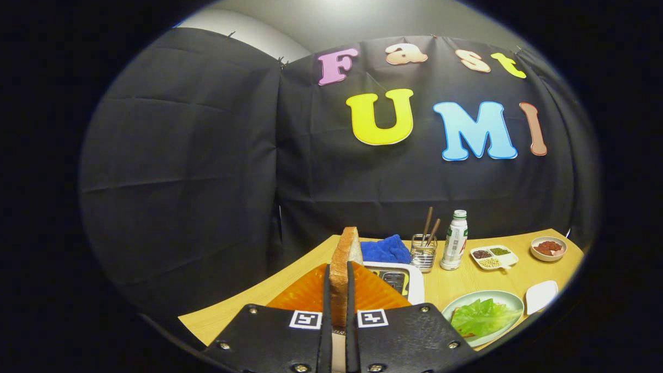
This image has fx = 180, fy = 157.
**Please tell me whether the small bottle or the spot at pixel (405, 137) is farther from the camera.**
The spot at pixel (405, 137).

**Where along the depth axis is the spot at pixel (340, 283), counting from the camera?**
108 millimeters.

**Compare the blue cloth with the spot at pixel (357, 192): which one is closer to the camera?**
The blue cloth.

**Point to a wooden table, then give the depth in mm.**
(467, 279), 310 millimeters

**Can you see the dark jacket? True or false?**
False.

